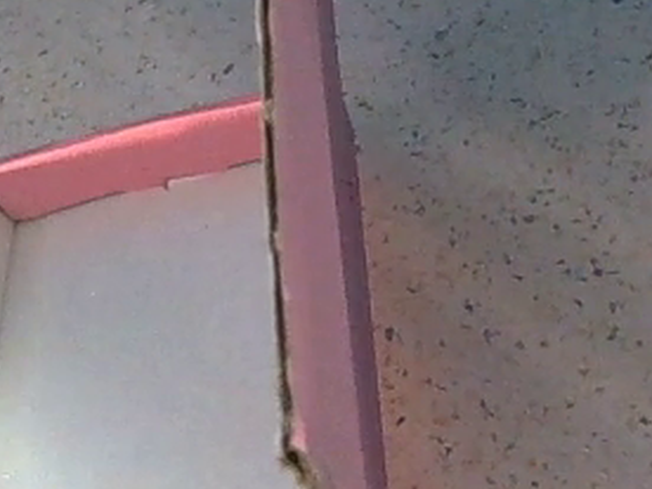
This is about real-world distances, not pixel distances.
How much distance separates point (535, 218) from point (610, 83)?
0.182 feet

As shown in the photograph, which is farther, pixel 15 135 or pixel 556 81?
pixel 15 135

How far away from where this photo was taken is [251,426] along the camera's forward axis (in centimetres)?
29.0

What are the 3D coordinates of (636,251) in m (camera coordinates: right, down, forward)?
(0.095, 0.002, 0.281)

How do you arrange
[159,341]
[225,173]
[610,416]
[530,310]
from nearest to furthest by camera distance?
[610,416] → [530,310] → [159,341] → [225,173]

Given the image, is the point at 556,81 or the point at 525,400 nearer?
the point at 525,400

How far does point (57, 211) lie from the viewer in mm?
357

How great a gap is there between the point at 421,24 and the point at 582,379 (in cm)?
15.1

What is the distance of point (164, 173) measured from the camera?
34.0cm

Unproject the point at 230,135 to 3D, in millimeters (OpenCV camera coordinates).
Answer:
(-33, -37, 324)

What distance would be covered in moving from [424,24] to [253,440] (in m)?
0.167

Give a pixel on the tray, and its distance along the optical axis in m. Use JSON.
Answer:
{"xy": [114, 447], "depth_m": 0.305}

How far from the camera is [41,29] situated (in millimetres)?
418

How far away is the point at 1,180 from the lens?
1.115 feet

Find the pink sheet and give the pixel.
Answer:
(315, 187)

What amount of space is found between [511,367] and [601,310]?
0.032 m

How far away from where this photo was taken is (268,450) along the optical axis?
0.934 ft

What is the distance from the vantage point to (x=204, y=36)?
1.257 feet

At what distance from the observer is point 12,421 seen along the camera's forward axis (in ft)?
1.060
